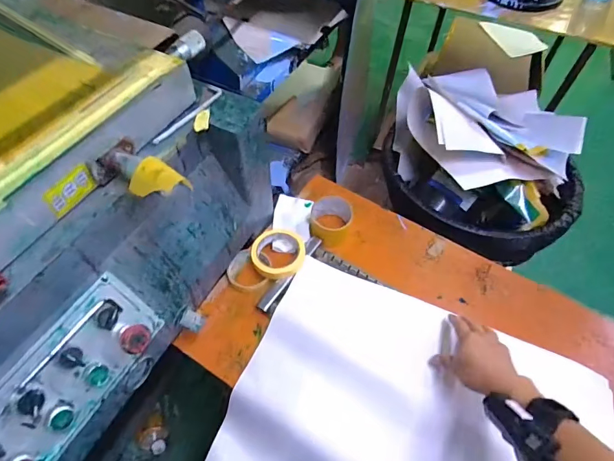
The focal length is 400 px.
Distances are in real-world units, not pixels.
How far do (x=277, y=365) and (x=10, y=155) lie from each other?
0.464 metres

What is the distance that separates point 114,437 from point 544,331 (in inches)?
38.42

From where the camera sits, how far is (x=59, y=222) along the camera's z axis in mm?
467

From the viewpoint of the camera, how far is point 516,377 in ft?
1.667

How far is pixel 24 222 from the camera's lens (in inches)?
17.25

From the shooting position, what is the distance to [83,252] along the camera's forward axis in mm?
485

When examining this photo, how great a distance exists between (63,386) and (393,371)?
46.7cm

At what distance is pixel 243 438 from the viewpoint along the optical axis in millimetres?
614

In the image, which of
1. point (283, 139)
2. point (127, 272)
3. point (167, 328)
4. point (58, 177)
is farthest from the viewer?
point (283, 139)

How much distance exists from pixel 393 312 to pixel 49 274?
0.516 meters

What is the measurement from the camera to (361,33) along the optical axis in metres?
1.541

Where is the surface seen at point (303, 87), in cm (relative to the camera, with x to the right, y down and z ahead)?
(-1.8, -68.0, 189.0)

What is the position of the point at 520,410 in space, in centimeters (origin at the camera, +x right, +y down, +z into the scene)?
(21.6, 18.1, 39.7)

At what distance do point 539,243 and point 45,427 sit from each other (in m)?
0.985

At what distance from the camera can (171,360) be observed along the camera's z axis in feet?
3.519

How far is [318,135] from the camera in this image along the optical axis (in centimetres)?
169.5

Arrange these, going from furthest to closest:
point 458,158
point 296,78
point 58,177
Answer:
point 296,78, point 458,158, point 58,177

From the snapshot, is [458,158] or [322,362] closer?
[322,362]

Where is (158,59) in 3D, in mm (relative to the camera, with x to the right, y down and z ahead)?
(-205, -236, 549)

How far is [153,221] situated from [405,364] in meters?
0.452

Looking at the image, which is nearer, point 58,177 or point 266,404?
point 58,177

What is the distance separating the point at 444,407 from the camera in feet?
1.991

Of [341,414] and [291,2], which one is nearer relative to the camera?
[341,414]
